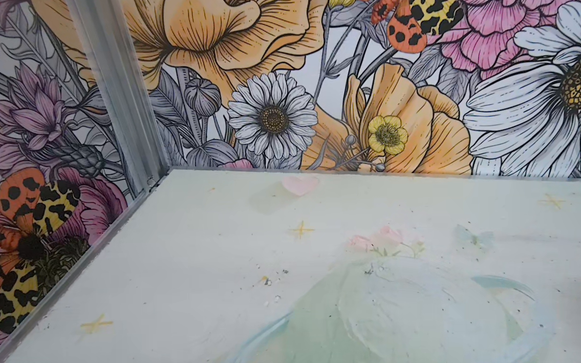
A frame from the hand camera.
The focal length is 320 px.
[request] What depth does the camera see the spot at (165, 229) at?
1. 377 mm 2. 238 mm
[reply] 1.
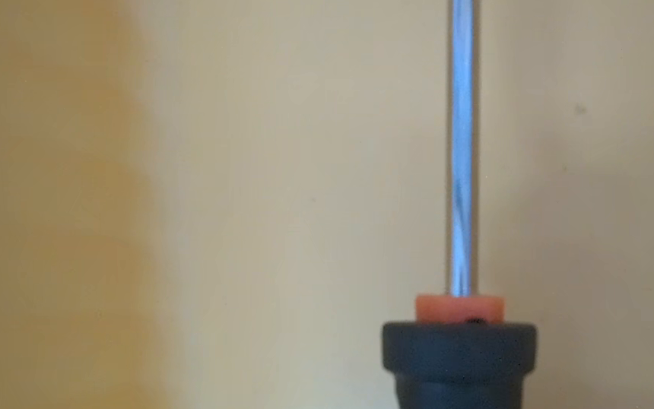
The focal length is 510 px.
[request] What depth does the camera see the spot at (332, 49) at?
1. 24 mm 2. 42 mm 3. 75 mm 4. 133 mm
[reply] 4.
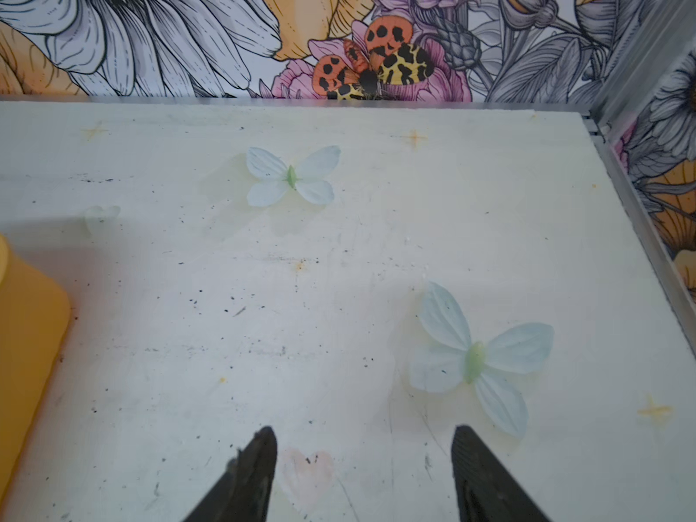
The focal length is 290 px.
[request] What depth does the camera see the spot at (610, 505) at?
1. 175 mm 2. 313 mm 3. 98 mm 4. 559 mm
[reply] 1.
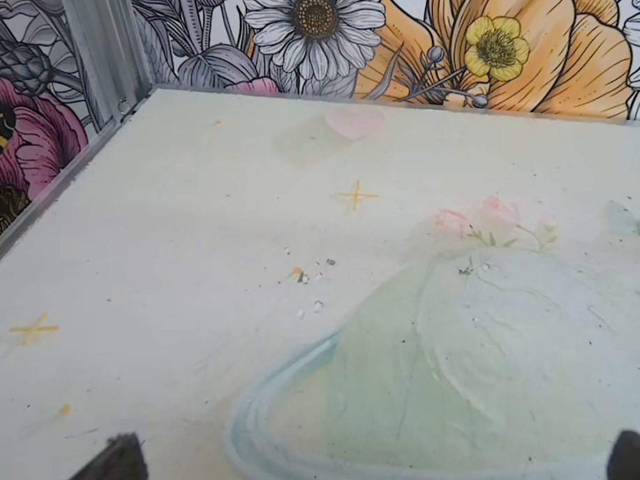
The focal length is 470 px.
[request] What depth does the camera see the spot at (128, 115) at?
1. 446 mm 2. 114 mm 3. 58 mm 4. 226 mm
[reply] 1.
